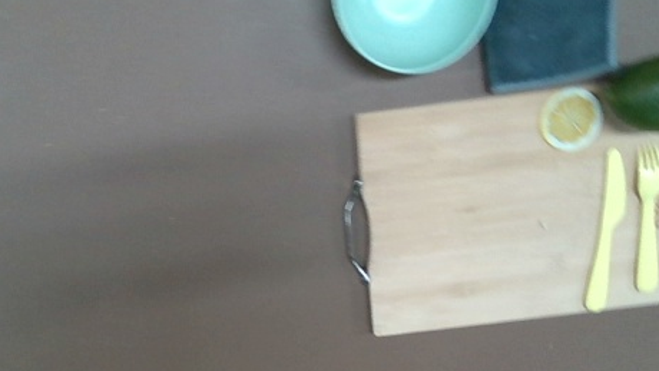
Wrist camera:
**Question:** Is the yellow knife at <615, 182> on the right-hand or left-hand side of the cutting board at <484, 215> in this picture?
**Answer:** right

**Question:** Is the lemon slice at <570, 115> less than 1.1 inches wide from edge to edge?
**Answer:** No.

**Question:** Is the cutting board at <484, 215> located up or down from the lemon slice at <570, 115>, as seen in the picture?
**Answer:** down

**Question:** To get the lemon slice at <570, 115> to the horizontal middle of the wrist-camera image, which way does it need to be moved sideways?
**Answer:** left

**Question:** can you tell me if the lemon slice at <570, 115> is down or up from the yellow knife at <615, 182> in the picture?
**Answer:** up

